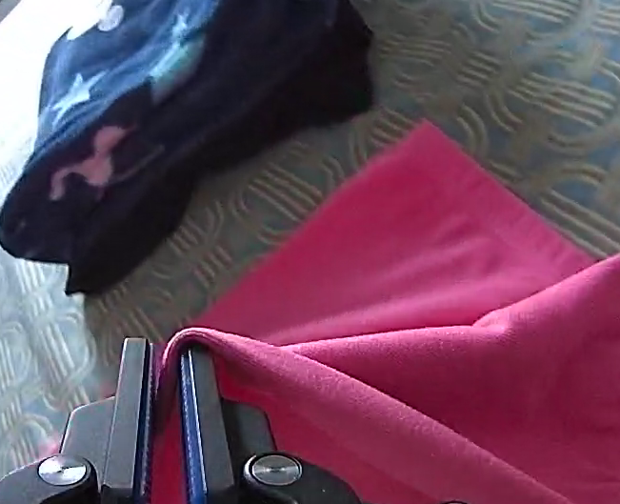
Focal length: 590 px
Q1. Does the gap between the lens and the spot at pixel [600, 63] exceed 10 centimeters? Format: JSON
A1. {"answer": true}

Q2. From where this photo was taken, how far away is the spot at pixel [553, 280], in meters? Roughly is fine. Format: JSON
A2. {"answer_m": 0.21}

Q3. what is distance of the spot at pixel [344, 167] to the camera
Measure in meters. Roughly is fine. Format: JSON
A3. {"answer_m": 0.33}

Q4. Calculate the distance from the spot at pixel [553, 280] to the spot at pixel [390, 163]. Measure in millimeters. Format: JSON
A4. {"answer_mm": 100}

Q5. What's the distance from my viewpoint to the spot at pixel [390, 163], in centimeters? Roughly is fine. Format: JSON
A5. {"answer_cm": 28}

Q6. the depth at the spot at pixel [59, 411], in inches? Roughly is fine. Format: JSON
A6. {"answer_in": 13}

